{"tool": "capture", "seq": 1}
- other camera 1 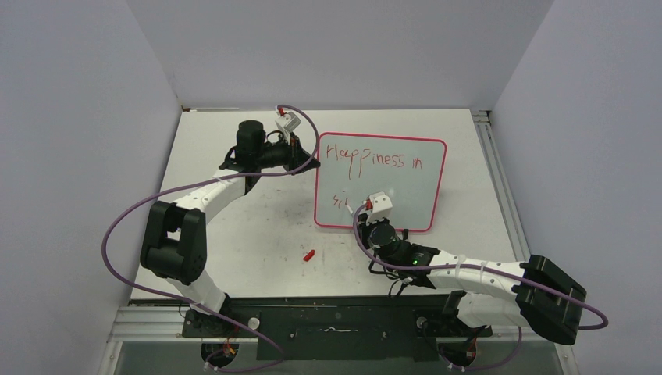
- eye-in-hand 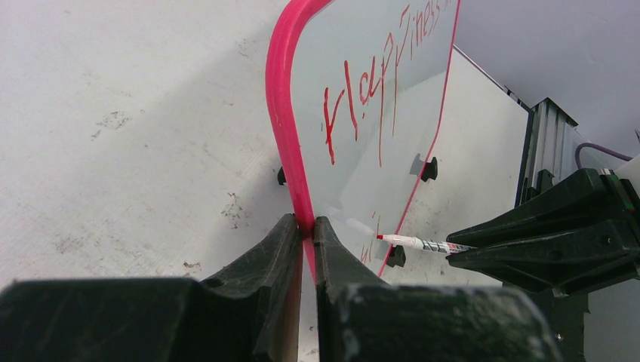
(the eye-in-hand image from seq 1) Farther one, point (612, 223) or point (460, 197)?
Point (460, 197).
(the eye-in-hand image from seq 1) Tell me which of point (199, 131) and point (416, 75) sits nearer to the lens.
Point (416, 75).
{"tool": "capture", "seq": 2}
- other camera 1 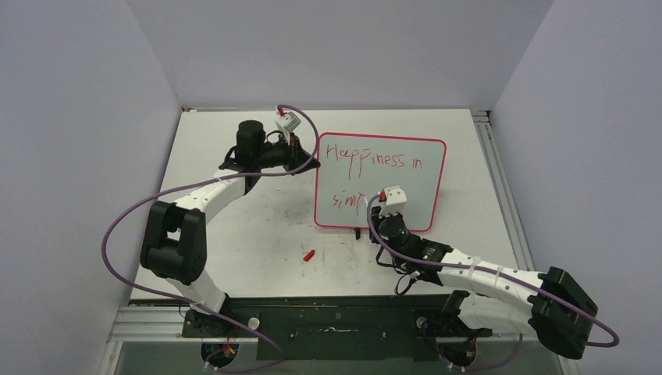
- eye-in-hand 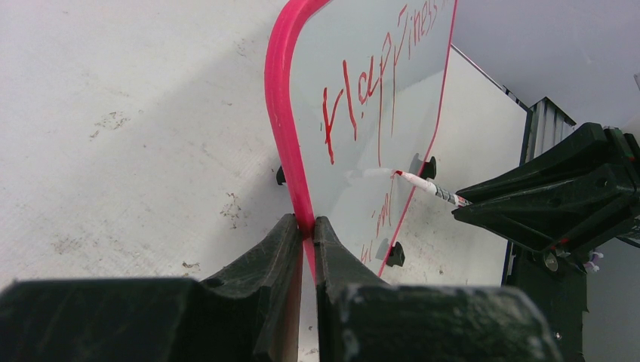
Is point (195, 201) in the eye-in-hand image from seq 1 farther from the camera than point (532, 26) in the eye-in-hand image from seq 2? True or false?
False.
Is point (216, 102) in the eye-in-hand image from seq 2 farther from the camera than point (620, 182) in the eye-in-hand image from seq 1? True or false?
True.
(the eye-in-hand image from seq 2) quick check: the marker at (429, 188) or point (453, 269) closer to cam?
The marker at (429, 188).
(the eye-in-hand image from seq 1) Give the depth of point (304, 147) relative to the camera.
Roughly 0.120 m.
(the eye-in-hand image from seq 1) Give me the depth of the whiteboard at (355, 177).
Roughly 0.180 m.
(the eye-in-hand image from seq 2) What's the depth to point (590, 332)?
Roughly 0.476 m.
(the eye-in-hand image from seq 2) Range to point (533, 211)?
Roughly 0.261 m.
